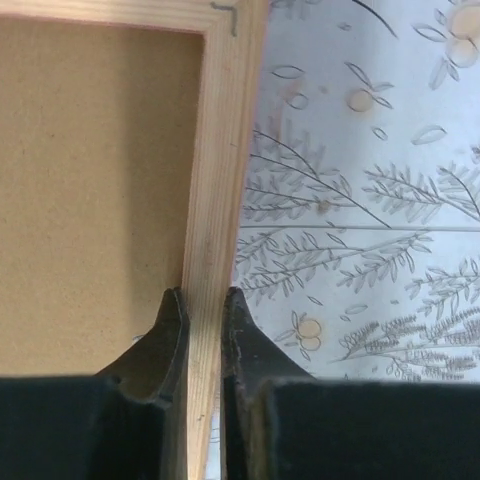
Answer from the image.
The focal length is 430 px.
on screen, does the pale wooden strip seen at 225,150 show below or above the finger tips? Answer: above
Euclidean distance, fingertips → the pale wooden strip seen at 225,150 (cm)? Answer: 5.0
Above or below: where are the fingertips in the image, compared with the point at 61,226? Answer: below
